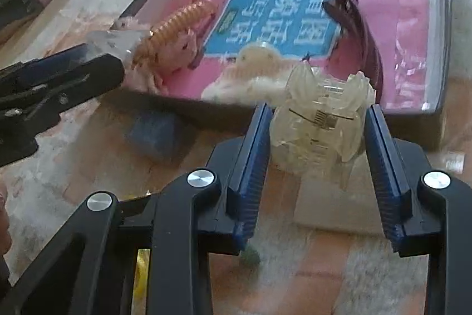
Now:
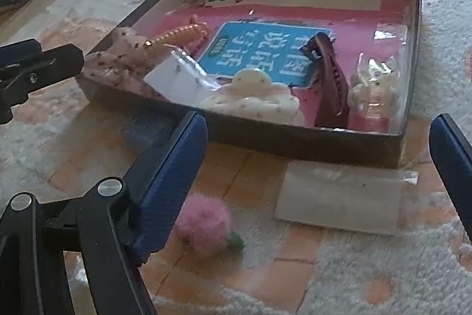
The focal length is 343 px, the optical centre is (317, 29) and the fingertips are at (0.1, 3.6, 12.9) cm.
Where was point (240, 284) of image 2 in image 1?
[257, 305]
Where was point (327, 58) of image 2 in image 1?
[346, 19]
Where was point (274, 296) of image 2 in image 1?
out of view
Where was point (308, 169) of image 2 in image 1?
[330, 160]
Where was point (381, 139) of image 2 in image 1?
[414, 116]
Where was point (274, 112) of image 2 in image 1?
[285, 93]
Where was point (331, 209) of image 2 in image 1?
[360, 209]
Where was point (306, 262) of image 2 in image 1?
[333, 276]
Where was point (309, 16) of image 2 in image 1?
out of view
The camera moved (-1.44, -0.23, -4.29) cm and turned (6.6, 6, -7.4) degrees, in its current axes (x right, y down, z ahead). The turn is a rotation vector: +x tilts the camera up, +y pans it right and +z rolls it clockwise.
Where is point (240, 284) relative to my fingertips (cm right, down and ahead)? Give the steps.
Match in image 1: (257, 305)
Lens distortion: too large to triangulate
Depth: about 14.1 cm
Right of the camera: about -4.0 cm
Down from the camera: about 13.4 cm
Offset = (right, down, depth) - fingertips = (-4.0, 13.4, 14.1) - (0.1, 3.6, 12.9) = (-4.1, 9.8, 1.2) cm
Would closing now pinch that exact spot? no
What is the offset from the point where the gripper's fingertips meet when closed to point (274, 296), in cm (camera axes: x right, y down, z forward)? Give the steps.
Match in image 1: out of view, so can't triangulate
Depth: about 13.4 cm
Right of the camera: about -2.2 cm
Down from the camera: about 13.6 cm
Offset = (right, down, depth) - fingertips = (-2.2, 13.6, 13.4) - (0.1, 3.6, 12.9) = (-2.3, 10.0, 0.5) cm
Would closing now pinch that exact spot? no
